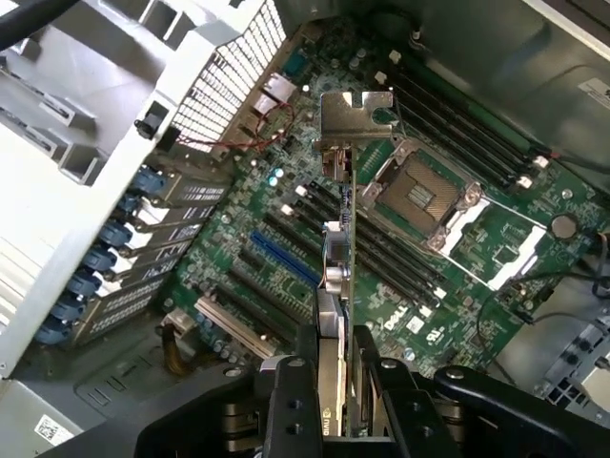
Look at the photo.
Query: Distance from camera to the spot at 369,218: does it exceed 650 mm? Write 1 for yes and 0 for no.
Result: 0
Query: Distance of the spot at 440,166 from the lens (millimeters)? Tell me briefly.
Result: 323 mm.
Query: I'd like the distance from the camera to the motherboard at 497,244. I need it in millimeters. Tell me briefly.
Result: Around 324 mm.
